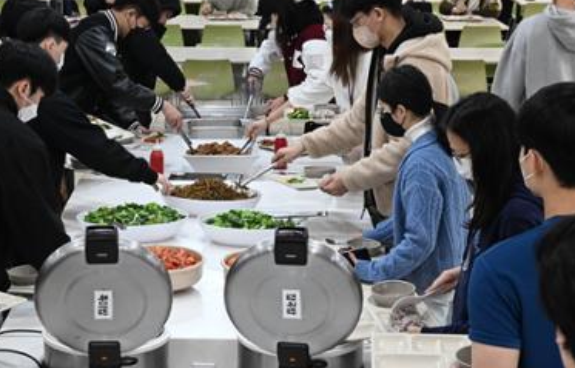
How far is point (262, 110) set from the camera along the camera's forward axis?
260 inches

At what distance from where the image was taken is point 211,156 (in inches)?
204

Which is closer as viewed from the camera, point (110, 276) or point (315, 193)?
point (110, 276)

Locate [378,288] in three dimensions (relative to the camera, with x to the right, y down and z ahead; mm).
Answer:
(244, 282, 3361)

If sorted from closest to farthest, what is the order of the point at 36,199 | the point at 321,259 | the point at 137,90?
the point at 321,259
the point at 36,199
the point at 137,90

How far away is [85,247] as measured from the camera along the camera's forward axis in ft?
9.22

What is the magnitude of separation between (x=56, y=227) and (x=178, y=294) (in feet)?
1.35

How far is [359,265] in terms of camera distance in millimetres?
3620

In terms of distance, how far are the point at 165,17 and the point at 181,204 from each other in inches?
132

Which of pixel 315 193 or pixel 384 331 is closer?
pixel 384 331

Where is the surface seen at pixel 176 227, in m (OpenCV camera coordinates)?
(-0.38, 0.15, 4.22)

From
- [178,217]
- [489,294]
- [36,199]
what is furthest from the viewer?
[178,217]

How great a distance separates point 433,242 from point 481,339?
1.27m

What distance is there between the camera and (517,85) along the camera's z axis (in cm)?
533

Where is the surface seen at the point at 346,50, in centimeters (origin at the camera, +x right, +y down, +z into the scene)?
(25, -57, 527)

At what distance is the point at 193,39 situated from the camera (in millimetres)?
11229

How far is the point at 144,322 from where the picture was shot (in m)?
2.91

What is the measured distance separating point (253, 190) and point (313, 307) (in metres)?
1.94

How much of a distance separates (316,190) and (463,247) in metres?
1.41

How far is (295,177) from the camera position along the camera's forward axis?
5.17 metres

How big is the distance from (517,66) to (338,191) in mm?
1279

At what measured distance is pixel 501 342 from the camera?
222 cm

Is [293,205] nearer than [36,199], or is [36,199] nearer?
[36,199]
